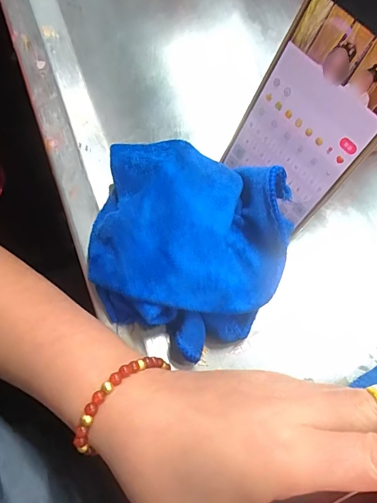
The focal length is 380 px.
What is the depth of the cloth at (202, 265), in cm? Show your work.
Endpoints: (189, 142), (189, 362)
Real span ≈ 13.9 cm
Span in pixels = 362 − 142 = 220 px
Distance = focal length × real span ÷ span in pixels = 380 × 13.9 ÷ 220 = 24.0 cm
